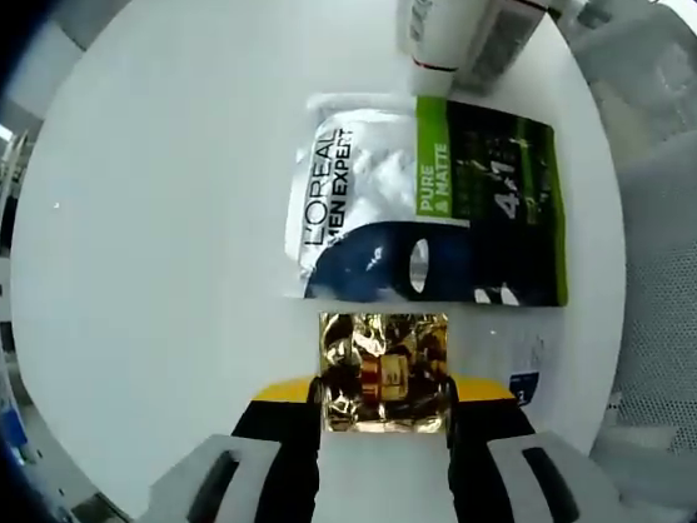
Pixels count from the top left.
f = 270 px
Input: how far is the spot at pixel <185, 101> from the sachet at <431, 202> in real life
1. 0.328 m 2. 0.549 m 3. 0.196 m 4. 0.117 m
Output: 3
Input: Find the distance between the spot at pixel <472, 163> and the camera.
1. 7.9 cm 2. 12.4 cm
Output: 2
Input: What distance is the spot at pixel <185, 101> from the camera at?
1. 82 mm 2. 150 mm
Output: 2
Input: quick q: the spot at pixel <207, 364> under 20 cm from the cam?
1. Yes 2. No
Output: 1
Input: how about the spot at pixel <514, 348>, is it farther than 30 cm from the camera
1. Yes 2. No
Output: 2
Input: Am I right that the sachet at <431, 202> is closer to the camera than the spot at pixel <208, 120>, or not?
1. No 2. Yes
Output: 2
